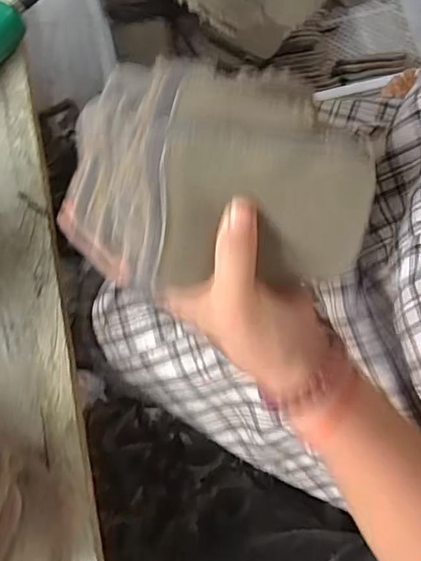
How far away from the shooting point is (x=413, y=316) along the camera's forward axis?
275 millimetres

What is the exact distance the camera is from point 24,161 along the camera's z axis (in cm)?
41.3

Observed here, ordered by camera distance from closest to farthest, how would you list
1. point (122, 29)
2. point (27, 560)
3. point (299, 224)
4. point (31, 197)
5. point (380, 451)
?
point (299, 224) < point (380, 451) < point (27, 560) < point (31, 197) < point (122, 29)

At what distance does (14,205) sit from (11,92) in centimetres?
9.9

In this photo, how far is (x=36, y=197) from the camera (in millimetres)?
412

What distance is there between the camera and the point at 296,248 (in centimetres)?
27.7

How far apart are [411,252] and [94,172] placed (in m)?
0.181

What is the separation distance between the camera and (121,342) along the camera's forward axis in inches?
16.75

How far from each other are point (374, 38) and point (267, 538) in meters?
0.885

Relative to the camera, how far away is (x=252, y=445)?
442 millimetres

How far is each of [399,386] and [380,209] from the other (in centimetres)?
14.3

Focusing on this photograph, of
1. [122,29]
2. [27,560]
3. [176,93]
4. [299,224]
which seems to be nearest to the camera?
[176,93]

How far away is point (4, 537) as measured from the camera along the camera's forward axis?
37.0cm

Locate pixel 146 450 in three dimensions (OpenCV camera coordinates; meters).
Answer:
(-0.103, 0.264, 0.893)

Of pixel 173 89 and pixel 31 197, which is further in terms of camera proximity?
pixel 31 197

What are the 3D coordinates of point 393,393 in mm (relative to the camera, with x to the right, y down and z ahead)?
(138, 80, 400)

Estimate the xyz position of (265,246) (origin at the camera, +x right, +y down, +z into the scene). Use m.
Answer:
(0.030, -0.020, 0.271)

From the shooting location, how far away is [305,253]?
28.2 cm

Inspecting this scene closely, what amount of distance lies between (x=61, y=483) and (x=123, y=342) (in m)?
0.102

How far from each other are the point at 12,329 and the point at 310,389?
0.244 m

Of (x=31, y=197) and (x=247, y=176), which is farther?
(x=31, y=197)

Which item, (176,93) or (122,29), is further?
(122,29)

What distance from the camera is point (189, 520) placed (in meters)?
0.855
